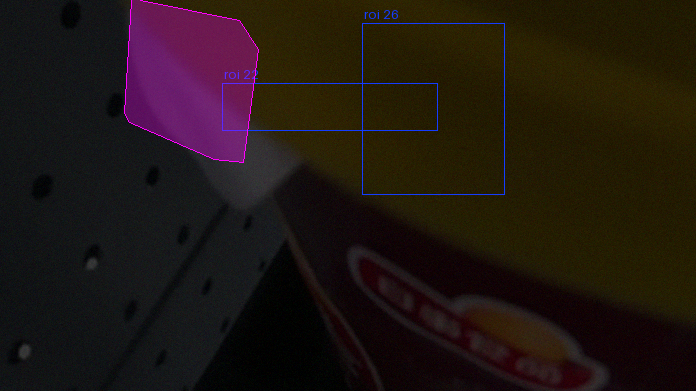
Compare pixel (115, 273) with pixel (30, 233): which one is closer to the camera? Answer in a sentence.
That would be pixel (30, 233).
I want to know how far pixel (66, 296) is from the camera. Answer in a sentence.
Pixel (66, 296) sits about 168 millimeters away.
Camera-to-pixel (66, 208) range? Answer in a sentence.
I'd estimate 162 millimeters.
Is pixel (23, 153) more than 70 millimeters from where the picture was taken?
yes
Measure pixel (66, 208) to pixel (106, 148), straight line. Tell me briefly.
Straight line: 16 millimeters.
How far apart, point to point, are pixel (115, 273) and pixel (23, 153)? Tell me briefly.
Around 43 millimeters, point to point.
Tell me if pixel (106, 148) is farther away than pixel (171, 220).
no
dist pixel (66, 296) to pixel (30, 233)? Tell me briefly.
Just about 20 millimeters.
